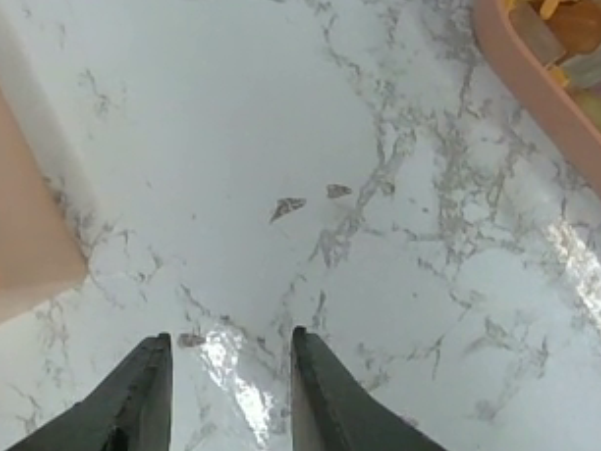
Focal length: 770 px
Q1. Where in the image do you see the marble counter, and how far from the camera (in inches)? If it isn't there, say "null".
A1. (246,77), 11.6 inches

Q2. dist the point at (401,63) to the point at (136,151)? (in inches)
A2. They're about 4.2 inches apart.

Q3. Find the real distance, not the image one, between the point at (486,387) and the point at (317,287). (in inches)
A3. Estimated: 2.9 inches.

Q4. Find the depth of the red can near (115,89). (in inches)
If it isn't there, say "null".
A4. null

